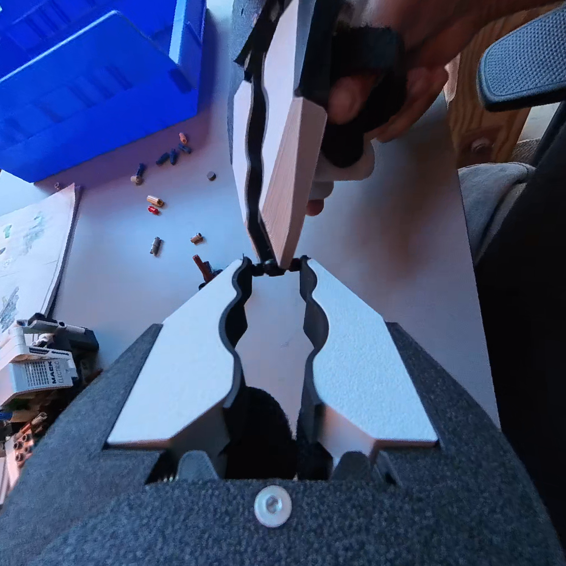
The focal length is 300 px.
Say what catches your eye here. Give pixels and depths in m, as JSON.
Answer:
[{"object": "blue bin", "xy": [72, 49], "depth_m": 0.247}, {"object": "instruction booklet", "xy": [21, 245], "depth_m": 0.358}, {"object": "black connector", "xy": [271, 270], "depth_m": 0.139}]

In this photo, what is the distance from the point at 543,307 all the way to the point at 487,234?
0.184 metres

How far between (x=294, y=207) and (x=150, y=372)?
3.27 inches

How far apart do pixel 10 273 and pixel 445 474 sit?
1.483 feet

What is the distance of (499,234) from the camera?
0.195 m

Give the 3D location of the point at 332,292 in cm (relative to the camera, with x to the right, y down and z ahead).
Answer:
(1.8, 0.4, 11.0)

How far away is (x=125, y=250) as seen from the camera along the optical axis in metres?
0.291

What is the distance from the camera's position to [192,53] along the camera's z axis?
0.303m

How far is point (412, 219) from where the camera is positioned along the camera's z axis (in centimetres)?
19.8

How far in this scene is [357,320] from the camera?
97mm

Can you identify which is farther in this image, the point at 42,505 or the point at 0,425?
the point at 0,425

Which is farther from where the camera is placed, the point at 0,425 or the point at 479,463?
the point at 0,425

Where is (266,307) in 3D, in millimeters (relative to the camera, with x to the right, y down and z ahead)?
(-12, 18, 215)

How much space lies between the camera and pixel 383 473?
62 millimetres

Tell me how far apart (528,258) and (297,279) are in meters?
0.131

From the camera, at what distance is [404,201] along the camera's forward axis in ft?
0.673

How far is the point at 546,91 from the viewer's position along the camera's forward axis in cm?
24.4
